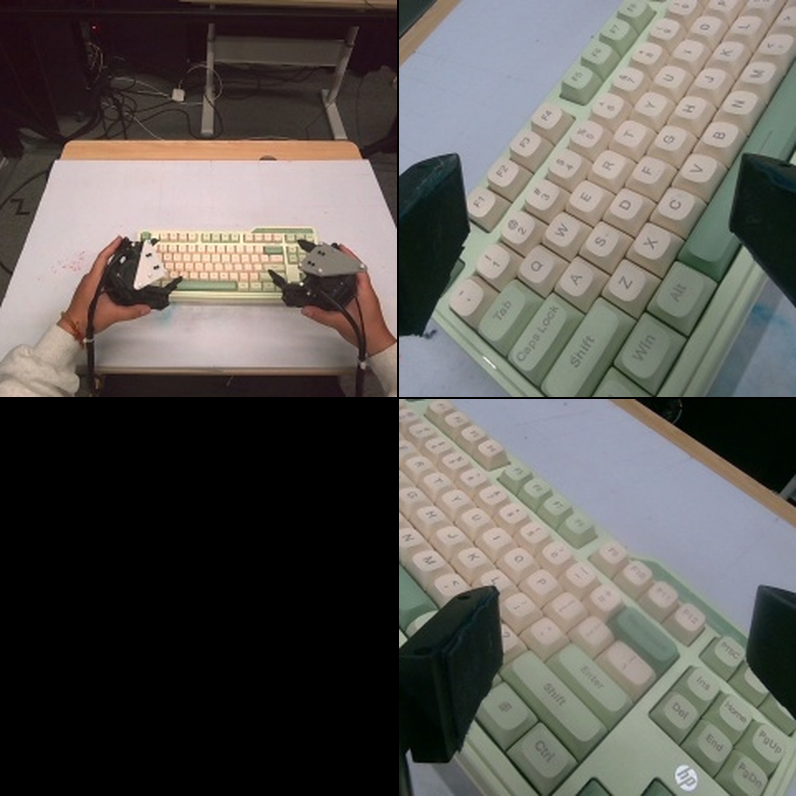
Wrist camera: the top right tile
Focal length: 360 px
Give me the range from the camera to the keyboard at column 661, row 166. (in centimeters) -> 16
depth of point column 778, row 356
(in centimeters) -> 14
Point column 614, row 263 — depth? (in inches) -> 6
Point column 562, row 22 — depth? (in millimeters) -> 297
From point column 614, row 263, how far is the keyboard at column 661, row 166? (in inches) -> 2
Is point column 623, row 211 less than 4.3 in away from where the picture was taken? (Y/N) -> N
